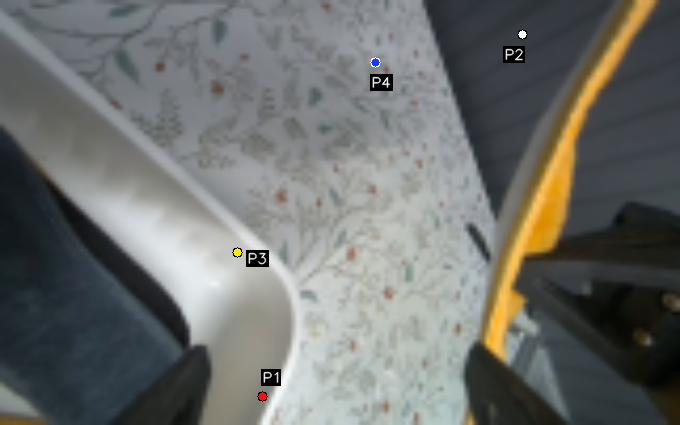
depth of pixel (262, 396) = 18.2 centimetres.
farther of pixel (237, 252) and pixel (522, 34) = Pixel (522, 34).
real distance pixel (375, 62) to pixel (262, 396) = 42.5 centimetres.
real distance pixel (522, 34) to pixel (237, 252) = 61.0 centimetres.
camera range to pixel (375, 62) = 43.4 centimetres.
